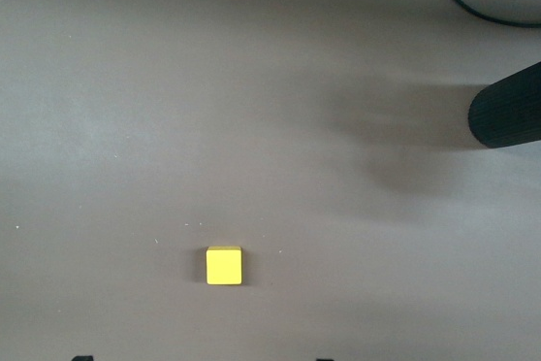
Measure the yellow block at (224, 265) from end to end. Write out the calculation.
True span ≈ 5.3 cm
Edges: (224, 246), (224, 283)
Span in the image = 283 - 246 = 37 px
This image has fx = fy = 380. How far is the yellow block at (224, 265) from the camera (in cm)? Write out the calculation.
Depth = focal length · true span / span in the image = 380 · 5.3 / 37 = 54.4 cm
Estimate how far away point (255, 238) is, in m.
0.58
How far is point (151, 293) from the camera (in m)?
0.59
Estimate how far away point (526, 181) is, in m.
0.57
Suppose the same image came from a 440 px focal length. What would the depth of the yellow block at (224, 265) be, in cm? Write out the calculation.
Depth = focal length · true span / span in the image = 440 · 5.3 / 37 = 63.0 cm
